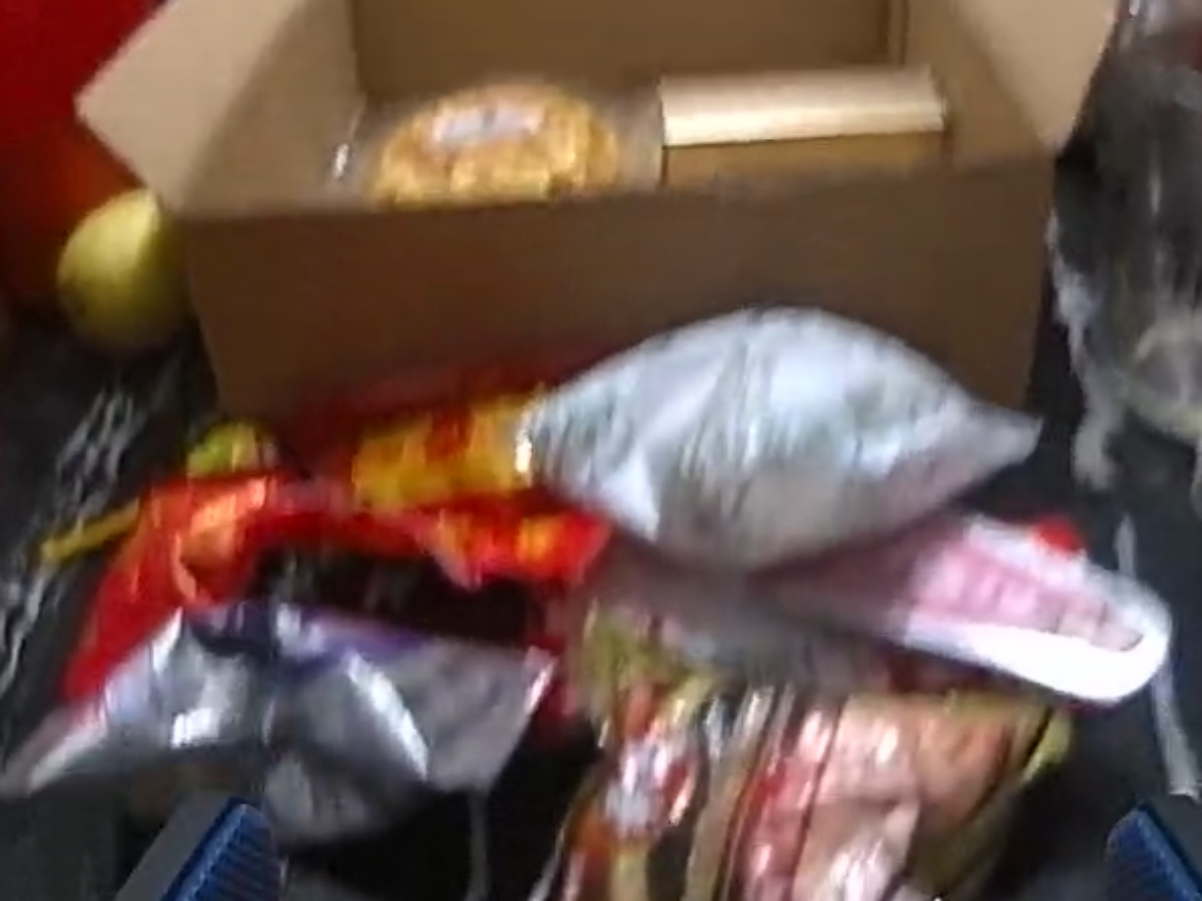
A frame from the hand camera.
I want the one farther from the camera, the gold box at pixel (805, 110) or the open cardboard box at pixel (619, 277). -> the gold box
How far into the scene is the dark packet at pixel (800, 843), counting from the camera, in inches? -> roughly 8.4 in
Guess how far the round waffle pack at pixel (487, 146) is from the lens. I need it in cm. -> roughly 43.9 cm
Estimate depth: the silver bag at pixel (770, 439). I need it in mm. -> roughly 252 mm
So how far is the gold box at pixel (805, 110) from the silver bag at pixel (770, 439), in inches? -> roughly 8.3 in
